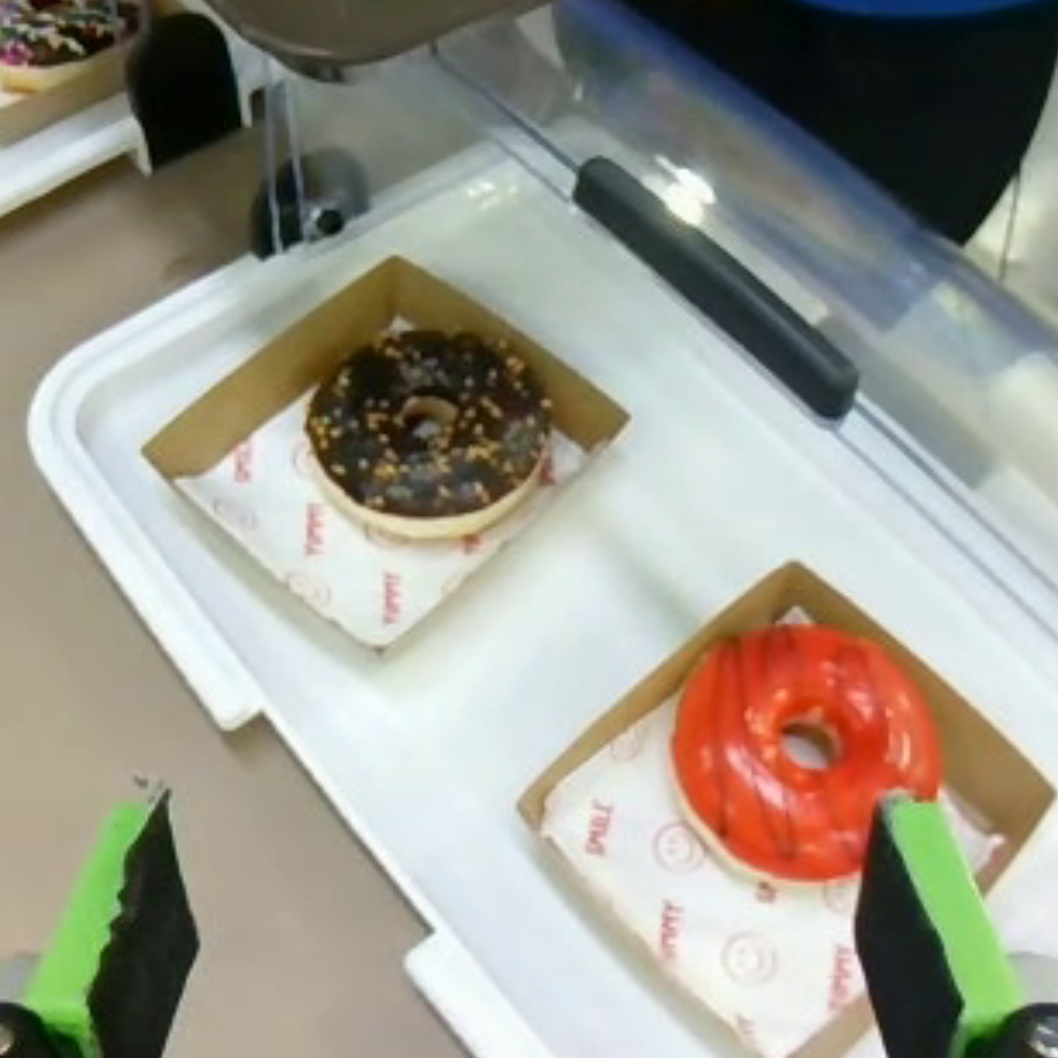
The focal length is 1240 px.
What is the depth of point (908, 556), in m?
0.48
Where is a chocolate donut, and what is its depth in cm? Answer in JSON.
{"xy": [432, 425], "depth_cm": 47.7}
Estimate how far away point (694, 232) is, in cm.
29.9
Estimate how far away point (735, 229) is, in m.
0.31
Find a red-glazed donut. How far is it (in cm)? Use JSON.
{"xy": [790, 818], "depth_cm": 38.6}
